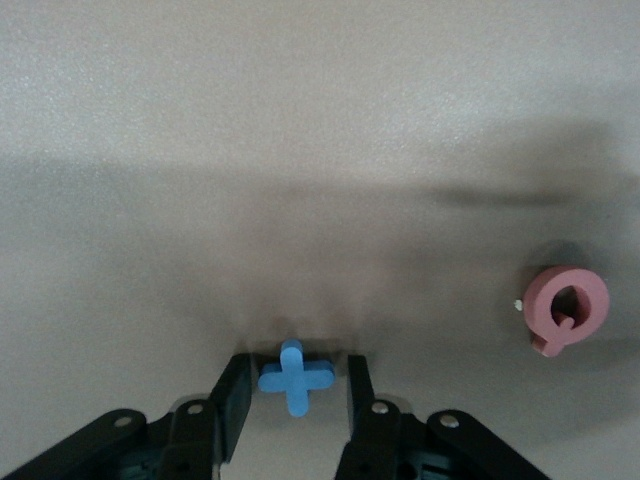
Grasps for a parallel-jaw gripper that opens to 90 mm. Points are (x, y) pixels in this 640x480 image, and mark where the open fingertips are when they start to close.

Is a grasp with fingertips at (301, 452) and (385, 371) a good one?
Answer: No

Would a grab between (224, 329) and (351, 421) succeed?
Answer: Yes

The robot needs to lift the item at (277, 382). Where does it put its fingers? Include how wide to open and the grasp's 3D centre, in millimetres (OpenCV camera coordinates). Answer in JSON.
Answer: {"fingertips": [[242, 345], [349, 390]], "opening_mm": 48, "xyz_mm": [-10, 50, 156]}

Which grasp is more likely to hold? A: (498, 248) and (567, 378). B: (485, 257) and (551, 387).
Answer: A

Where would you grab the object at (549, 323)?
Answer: [[517, 368], [591, 242]]

